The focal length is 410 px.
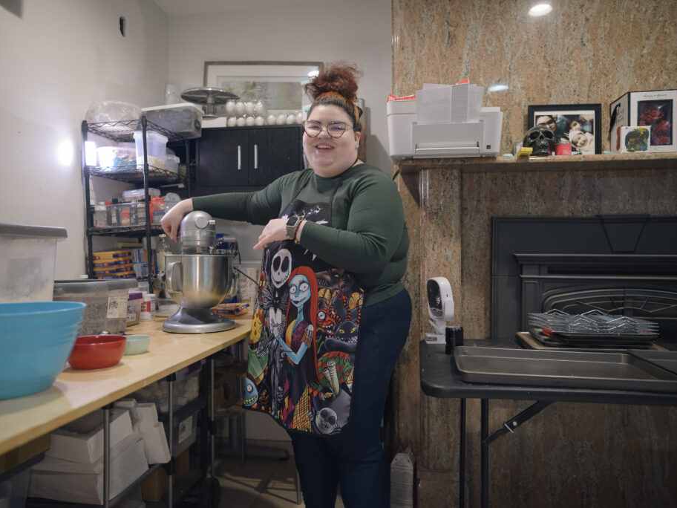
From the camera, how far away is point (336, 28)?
2914mm

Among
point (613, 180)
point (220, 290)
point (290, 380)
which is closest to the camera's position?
point (290, 380)

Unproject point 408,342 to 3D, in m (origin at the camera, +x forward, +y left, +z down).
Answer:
(1.99, -0.34, 0.43)

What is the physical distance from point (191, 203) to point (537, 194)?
5.20 feet

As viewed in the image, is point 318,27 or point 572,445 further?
point 318,27

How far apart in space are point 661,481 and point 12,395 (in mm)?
2519

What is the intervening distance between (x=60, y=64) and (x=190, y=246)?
1.36 metres

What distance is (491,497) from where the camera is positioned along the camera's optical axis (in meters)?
1.99

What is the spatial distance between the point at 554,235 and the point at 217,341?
1575 mm

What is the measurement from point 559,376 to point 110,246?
2425 millimetres

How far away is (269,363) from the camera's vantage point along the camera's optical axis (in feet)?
4.54

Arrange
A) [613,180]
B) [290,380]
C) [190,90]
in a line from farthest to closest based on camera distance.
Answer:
[190,90]
[613,180]
[290,380]

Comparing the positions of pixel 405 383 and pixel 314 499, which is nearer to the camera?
pixel 314 499

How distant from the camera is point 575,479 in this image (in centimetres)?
194

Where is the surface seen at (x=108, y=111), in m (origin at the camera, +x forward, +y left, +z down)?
(2.25, 1.28, -0.79)

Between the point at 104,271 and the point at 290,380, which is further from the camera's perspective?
the point at 104,271

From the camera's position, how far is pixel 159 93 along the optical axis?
298cm

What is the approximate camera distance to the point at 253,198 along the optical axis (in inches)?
67.4

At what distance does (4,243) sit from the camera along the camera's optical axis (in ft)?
3.78

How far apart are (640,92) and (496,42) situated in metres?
0.66

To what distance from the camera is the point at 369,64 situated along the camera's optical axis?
2.87m

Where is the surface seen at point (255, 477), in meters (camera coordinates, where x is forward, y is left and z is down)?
(2.28, 0.46, 1.25)

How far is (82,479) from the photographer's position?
1.27 meters
